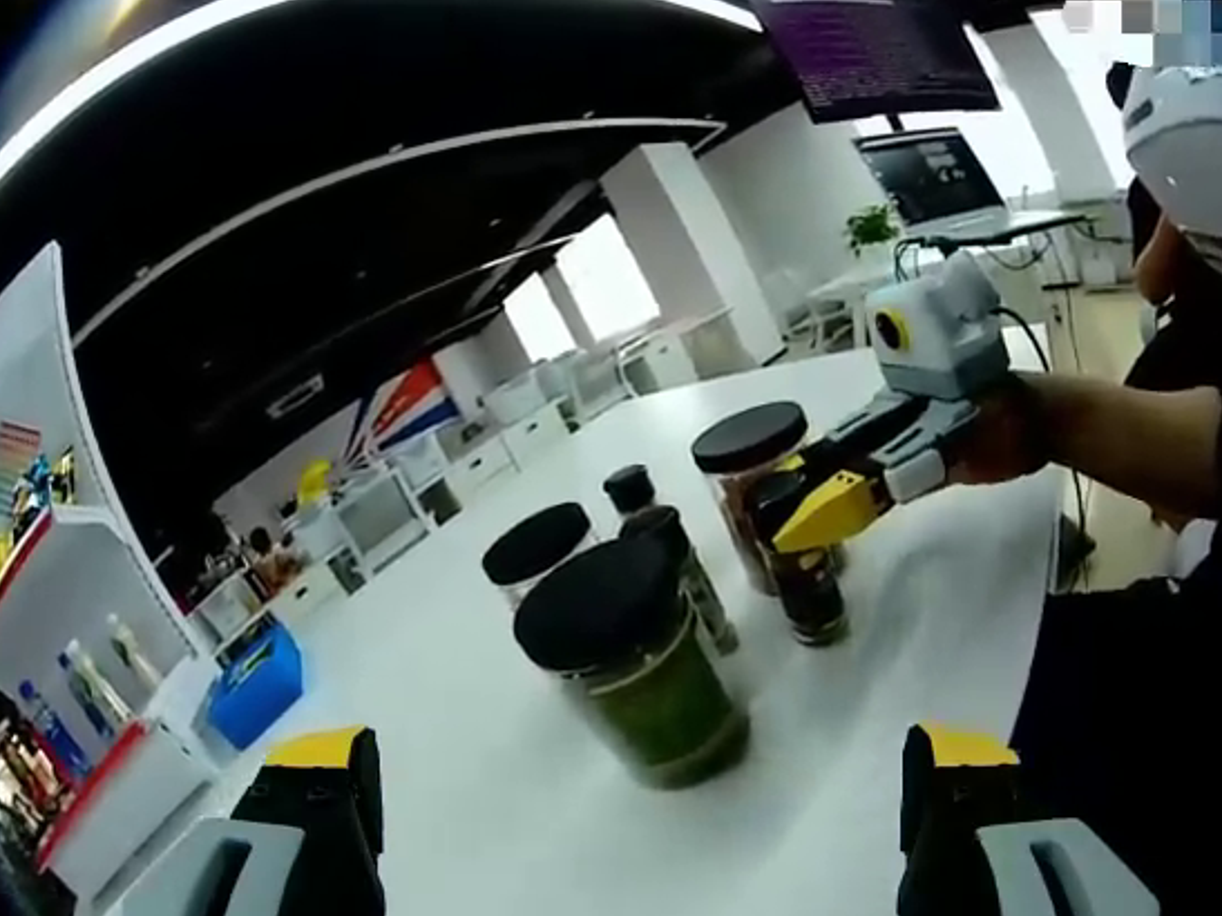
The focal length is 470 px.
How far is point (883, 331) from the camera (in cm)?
23.7
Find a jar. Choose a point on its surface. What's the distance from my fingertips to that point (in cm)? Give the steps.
Where the fingertips would meet: at (630, 691), depth ≈ 12.4 cm
Jar: at (557, 532), depth ≈ 31.7 cm
Ahead = object depth − fingertip depth = 31.7 − 12.4 = 19.3 cm
Right of the fingertips ≈ -5.3 cm
Down from the fingertips ≈ -3.5 cm
Total distance = √(ahead² + right² + down²) = √(19.3² + (-5.3)² + (-3.5)²) = 20.3 cm
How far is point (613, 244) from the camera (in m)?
4.988
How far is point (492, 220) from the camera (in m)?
4.015
